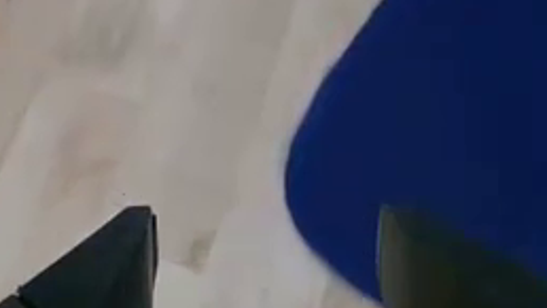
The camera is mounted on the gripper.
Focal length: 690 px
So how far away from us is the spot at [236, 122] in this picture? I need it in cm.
Looks like 28.1 cm.
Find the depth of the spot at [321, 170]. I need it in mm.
Somewhere near 275 mm.
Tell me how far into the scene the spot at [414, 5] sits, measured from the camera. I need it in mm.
Estimated at 295 mm.
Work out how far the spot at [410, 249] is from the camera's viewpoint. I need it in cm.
I'd estimate 9.4 cm.
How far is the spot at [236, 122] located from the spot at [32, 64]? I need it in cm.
About 9.3 cm.
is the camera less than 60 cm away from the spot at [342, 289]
Yes
